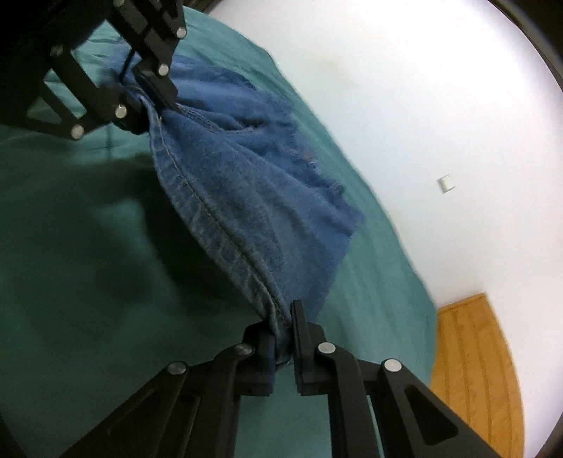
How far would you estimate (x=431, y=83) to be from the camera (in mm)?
670

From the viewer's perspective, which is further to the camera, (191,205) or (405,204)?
(405,204)

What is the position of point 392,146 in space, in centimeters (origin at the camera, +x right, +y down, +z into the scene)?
(56.2, -47.4, 91.7)

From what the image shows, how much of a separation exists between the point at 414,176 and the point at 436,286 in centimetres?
72.8

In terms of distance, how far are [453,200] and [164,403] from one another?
1331mm

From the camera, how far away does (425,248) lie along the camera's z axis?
3.462 feet

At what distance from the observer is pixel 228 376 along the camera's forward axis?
0.06 m

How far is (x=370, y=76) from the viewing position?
2.610 feet

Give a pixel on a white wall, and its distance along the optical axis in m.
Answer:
[422,105], 0.754 m

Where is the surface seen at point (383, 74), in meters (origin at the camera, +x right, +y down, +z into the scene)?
(0.511, -0.835, 0.762)

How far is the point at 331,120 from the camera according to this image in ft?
3.21

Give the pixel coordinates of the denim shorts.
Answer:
(253, 197)

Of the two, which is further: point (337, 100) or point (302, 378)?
point (337, 100)

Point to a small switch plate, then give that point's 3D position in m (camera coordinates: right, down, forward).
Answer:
[445, 183], at (0.871, -0.301, 0.882)

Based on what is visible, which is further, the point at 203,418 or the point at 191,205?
the point at 191,205

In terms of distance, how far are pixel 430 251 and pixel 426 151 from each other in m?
0.57

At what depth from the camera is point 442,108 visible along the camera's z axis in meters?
0.71

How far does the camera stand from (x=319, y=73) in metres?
0.89

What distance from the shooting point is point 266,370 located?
6.5 centimetres

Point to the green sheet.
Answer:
(70, 246)
